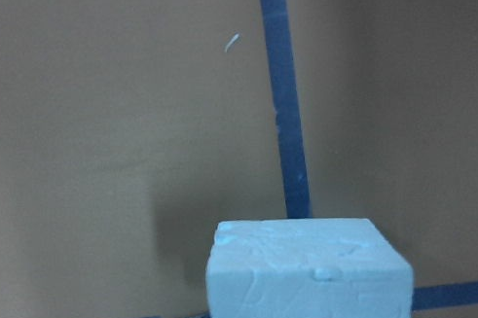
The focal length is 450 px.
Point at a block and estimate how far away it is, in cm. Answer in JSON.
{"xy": [311, 295], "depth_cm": 12.7}
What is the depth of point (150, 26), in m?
0.175
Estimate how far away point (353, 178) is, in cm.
17.9
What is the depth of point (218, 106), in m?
0.178
